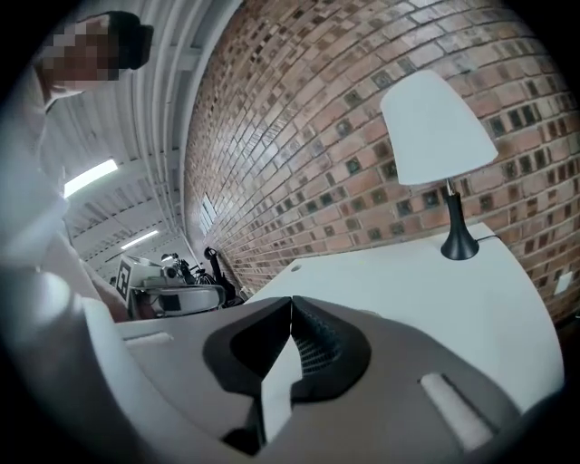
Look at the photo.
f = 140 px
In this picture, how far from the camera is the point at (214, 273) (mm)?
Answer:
1764 millimeters
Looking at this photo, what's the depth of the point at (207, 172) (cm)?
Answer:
108.5 centimeters
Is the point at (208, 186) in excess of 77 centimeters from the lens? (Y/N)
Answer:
Y
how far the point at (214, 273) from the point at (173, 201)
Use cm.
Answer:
245.7 centimeters
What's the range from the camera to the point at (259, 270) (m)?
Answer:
1.169 meters
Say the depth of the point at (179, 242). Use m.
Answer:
3.129 meters
